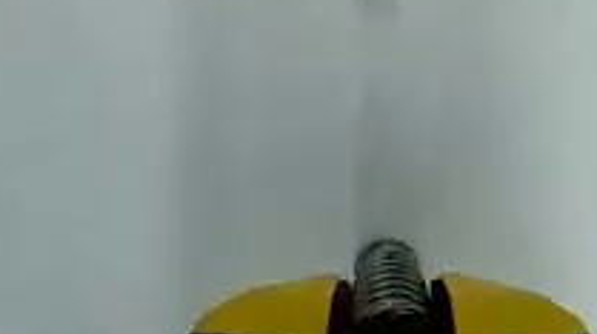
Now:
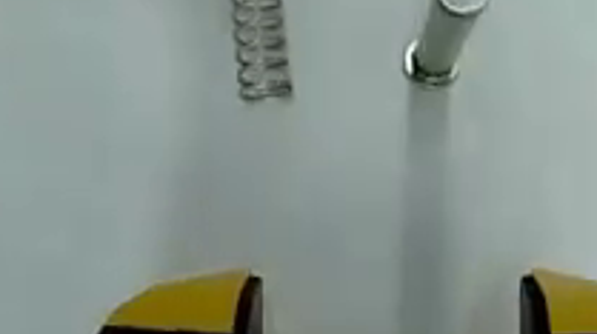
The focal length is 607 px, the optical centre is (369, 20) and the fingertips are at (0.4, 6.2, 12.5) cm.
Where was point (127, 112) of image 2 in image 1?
[75, 11]
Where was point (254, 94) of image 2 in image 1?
out of view
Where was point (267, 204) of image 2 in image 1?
[206, 78]
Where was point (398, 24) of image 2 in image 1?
out of view
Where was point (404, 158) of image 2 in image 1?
[353, 18]
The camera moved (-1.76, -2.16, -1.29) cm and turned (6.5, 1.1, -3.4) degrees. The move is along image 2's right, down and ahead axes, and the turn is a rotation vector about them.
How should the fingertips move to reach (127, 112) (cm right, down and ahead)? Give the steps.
In image 1: (75, 11)
Lens distortion: too large to triangulate
Estimated depth ≈ 17.1 cm
Right of the camera ≈ -7.3 cm
Down from the camera ≈ 2.8 cm
From the fingertips = (right, down, depth) - fingertips = (-7.3, 2.8, 17.1) - (0.4, 6.2, 12.5) = (-7.7, -3.4, 4.6) cm
Would the fingertips close on that exact spot? no
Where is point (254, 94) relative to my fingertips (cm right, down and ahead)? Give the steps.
In image 1: out of view, so can't triangulate
Estimated depth ≈ 17.4 cm
Right of the camera = (x - centre x) * depth / focal length = (254 - 369) * 17.4 / 607 = -3.3 cm
Down from the camera = (y - centre y) * depth / focal length = (94 - 20) * 17.4 / 607 = 2.1 cm
From the fingertips = (right, down, depth) - fingertips = (-3.3, 2.1, 17.4) - (0.4, 6.2, 12.5) = (-3.7, -4.1, 4.9) cm
Would the fingertips close on that exact spot? no
